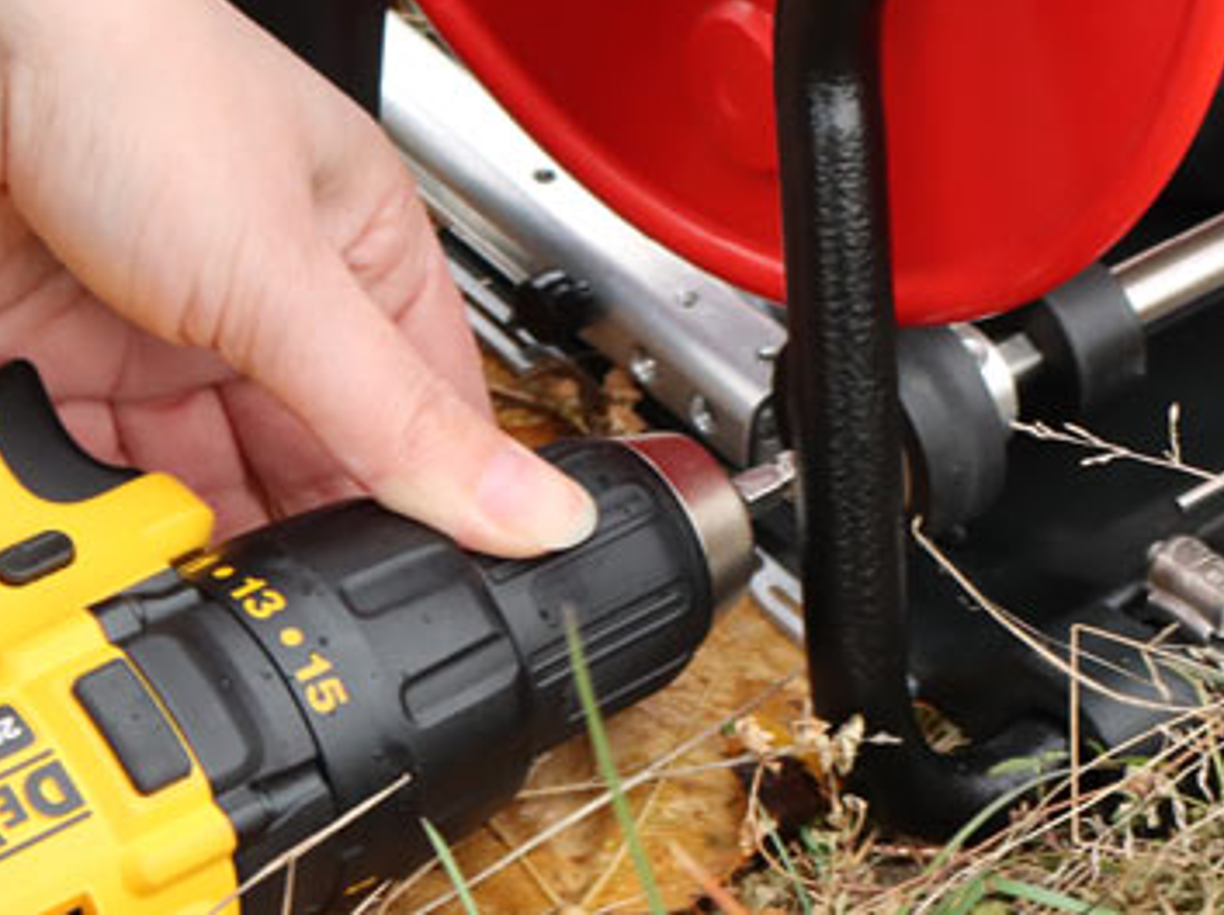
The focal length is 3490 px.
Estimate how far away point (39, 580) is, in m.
0.515
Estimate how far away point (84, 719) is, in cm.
48.8
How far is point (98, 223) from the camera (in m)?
0.544
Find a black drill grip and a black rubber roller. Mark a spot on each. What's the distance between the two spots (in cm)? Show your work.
Black drill grip: at (608, 590), depth ≈ 53.3 cm
Black rubber roller: at (948, 428), depth ≈ 57.0 cm
Difference across the image ≈ 5.9 cm
Depth difference = 57.0 - 53.3 = 3.7 cm
Total distance = √(difference across the image² + depth difference²) = √(5.9² + 3.7²) = 7.0 cm
